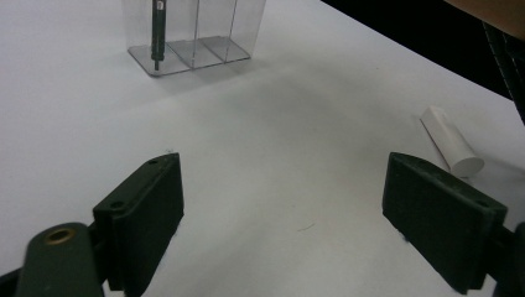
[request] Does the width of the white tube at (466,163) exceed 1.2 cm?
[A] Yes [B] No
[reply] A
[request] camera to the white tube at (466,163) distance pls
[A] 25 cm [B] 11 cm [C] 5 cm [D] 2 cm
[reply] A
